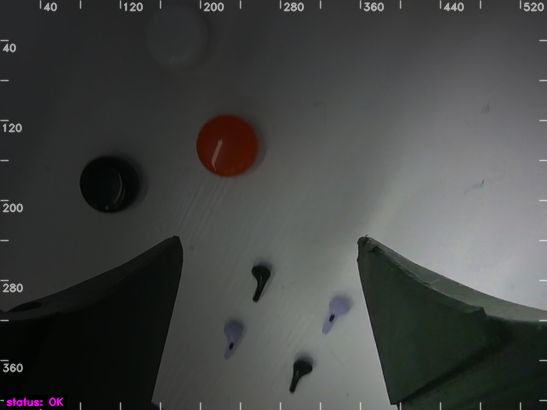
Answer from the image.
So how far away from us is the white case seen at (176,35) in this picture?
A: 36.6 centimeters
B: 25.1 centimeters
B: 25.1 centimeters
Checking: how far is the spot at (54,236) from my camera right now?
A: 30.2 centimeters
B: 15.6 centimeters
A: 30.2 centimeters
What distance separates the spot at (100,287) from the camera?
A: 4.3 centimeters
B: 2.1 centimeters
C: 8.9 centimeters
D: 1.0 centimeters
C: 8.9 centimeters
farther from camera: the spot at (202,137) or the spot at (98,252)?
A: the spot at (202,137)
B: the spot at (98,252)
B: the spot at (98,252)
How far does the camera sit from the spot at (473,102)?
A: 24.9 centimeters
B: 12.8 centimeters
A: 24.9 centimeters
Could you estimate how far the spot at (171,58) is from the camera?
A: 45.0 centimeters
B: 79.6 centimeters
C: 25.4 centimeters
C: 25.4 centimeters
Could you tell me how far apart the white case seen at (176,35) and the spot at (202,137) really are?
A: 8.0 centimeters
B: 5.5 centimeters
A: 8.0 centimeters
